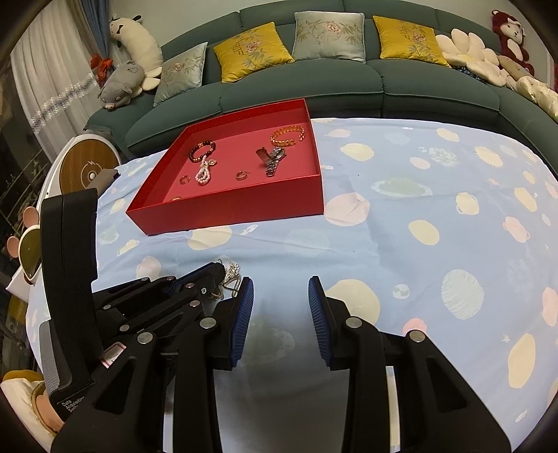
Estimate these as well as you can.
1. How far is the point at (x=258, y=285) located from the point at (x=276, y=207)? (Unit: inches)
3.1 inches
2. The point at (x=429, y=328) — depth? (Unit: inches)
4.7 inches
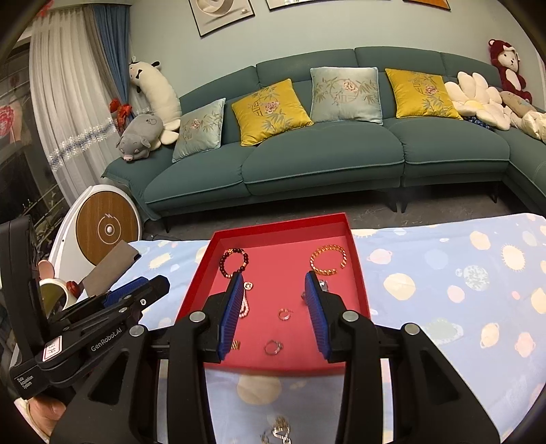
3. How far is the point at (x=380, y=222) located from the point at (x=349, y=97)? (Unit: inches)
26.8 inches
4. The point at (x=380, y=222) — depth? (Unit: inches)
35.1 inches
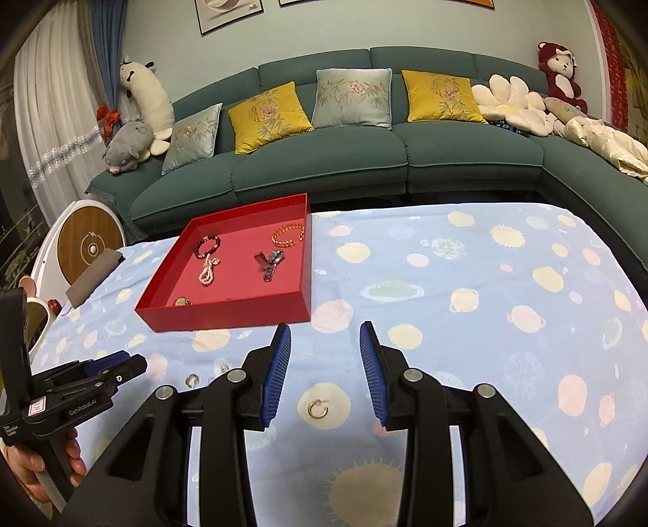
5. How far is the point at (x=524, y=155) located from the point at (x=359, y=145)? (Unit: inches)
28.6 inches
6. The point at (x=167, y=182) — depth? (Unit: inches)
41.7 inches
